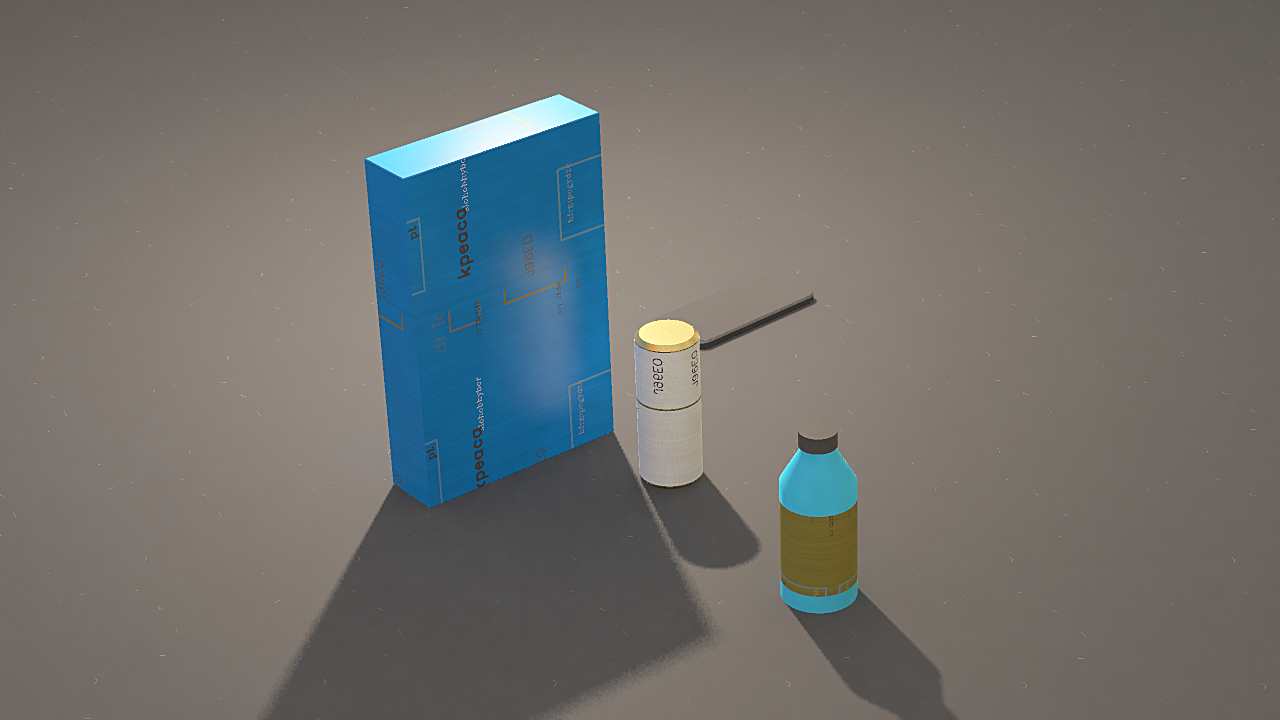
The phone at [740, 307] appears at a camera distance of 2.6 meters.
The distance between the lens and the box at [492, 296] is 2.2 meters.
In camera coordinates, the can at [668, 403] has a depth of 2.2 meters.
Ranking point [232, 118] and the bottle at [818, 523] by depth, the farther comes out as point [232, 118].
